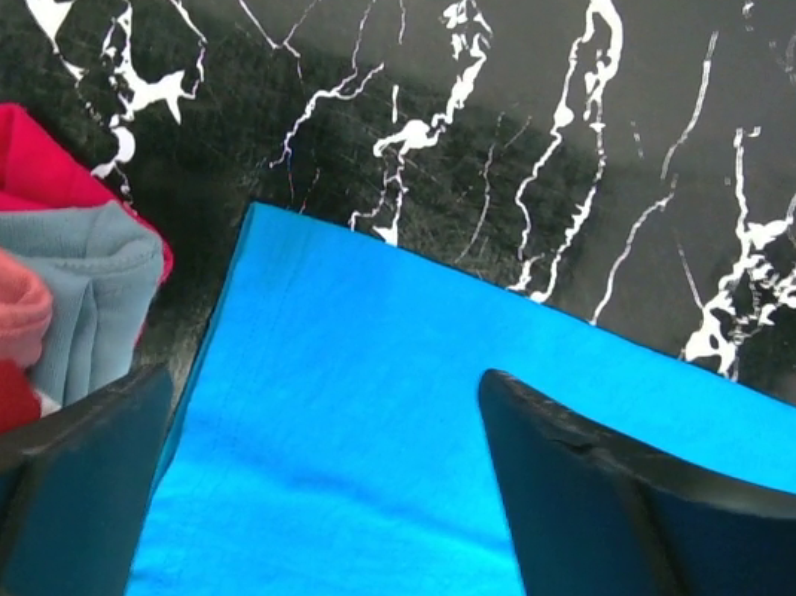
measured depth of the blue cloth at pixel <325, 517>: 8.7 in
